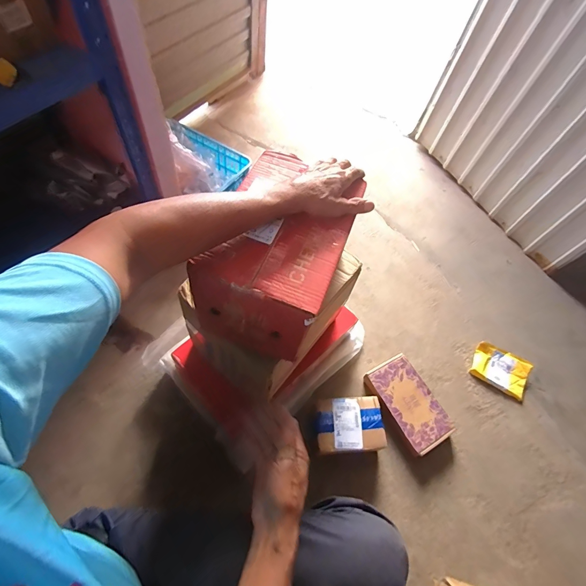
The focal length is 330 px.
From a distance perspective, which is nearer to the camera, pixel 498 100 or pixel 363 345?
pixel 363 345

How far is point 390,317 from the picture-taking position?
3.850 ft

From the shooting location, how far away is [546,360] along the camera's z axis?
117.8cm

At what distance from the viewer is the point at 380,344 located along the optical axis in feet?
3.661

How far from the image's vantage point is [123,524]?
0.445 m

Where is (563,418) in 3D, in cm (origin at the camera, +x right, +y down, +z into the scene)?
(85.4, 39.5, 105.3)

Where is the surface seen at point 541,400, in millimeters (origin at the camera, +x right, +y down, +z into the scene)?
(788, 342, 1059)

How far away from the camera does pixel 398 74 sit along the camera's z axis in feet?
6.552

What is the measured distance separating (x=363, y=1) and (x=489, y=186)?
1.254 meters

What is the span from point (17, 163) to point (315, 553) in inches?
46.66

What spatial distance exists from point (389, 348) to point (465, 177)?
0.903m

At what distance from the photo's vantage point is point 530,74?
3.727ft

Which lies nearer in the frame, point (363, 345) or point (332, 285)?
point (332, 285)

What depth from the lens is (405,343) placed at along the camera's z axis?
3.667 ft

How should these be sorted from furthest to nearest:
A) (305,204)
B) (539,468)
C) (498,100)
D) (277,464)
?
(498,100), (539,468), (305,204), (277,464)

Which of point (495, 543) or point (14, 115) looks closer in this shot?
point (14, 115)

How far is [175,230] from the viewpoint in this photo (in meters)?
0.370

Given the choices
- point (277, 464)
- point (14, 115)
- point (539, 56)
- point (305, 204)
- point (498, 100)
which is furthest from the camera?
point (498, 100)

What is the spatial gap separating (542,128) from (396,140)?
0.659 metres

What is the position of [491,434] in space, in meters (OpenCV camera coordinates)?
(0.602, 0.427, 1.010)

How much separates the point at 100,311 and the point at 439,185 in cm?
156.8

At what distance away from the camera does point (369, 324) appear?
3.800 feet
